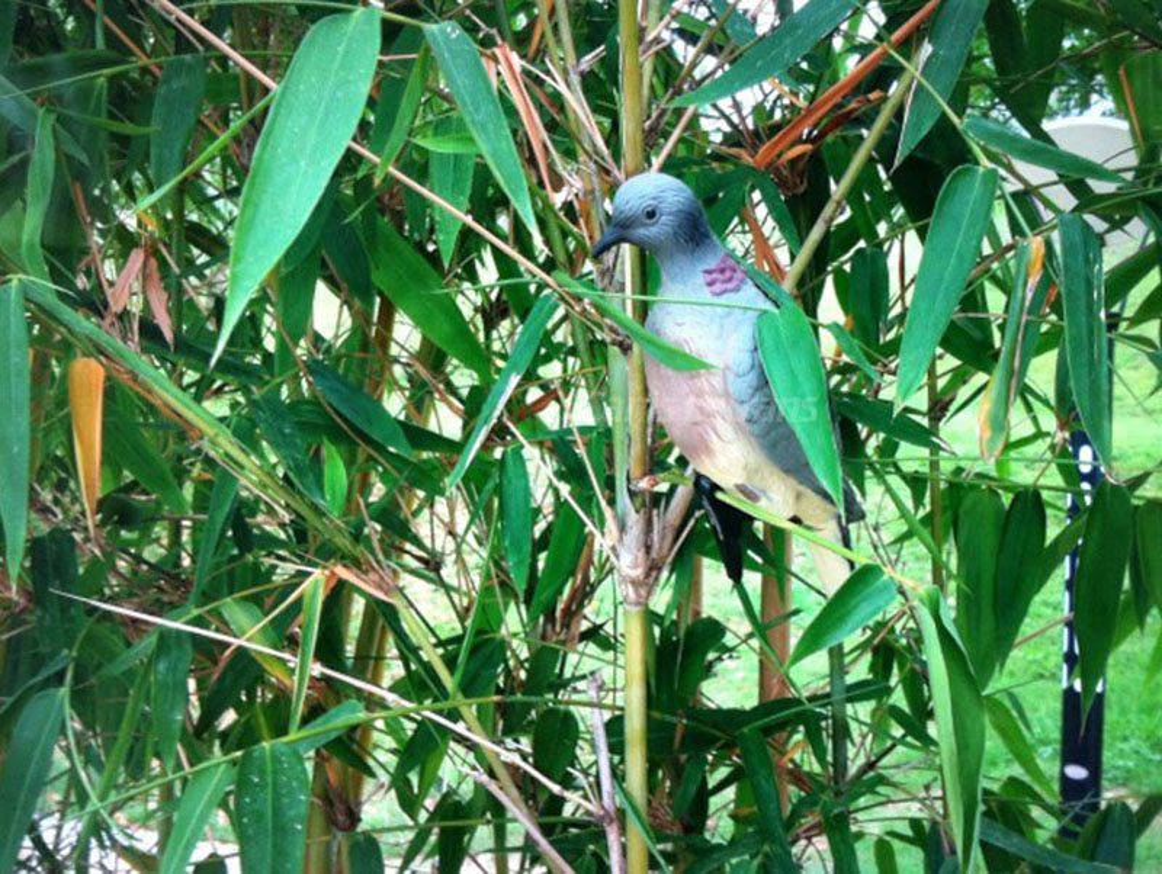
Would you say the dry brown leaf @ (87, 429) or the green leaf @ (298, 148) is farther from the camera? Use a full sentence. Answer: Looking at the dry brown leaf @ (87, 429) and the green leaf @ (298, 148), the one further back is the dry brown leaf.
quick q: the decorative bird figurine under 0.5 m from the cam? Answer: no
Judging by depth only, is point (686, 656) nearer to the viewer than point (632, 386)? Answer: no
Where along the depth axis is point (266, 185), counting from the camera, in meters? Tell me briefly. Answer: The depth of point (266, 185) is 0.968 m.
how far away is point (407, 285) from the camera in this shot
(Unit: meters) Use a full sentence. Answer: From the viewpoint of this photo, point (407, 285) is 1.381 m away.
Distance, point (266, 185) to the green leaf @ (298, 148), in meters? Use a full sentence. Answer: Between point (266, 185) and the green leaf @ (298, 148), the distance is 0.022 m.
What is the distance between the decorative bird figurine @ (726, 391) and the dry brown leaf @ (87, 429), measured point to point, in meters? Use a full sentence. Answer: Measured point to point, the decorative bird figurine @ (726, 391) and the dry brown leaf @ (87, 429) are 0.359 m apart.
